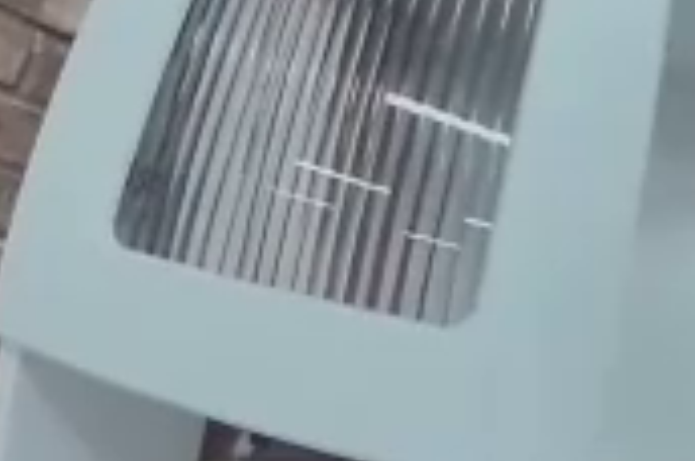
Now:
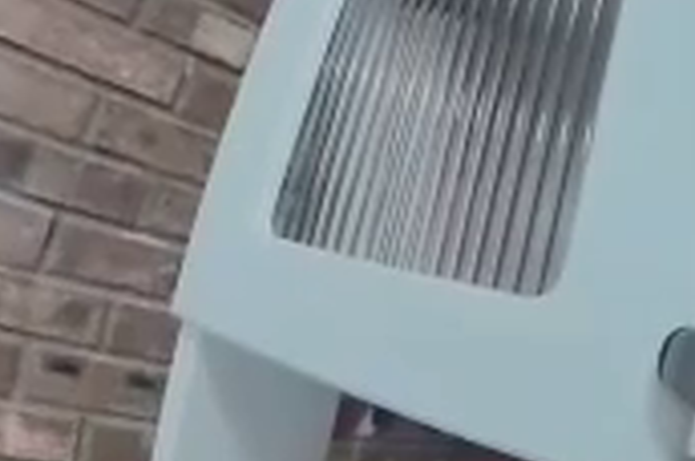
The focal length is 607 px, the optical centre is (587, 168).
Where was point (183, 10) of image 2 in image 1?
out of view
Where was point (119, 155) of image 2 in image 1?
out of view
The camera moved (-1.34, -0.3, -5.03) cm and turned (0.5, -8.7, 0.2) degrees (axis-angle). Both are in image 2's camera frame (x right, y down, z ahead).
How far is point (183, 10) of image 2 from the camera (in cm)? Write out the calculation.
Same point in image 1: out of view, so can't triangulate
Depth by eye ≈ 52.0 cm
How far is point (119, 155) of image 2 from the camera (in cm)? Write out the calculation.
Same point in image 1: out of view, so can't triangulate
Depth by eye ≈ 47.9 cm
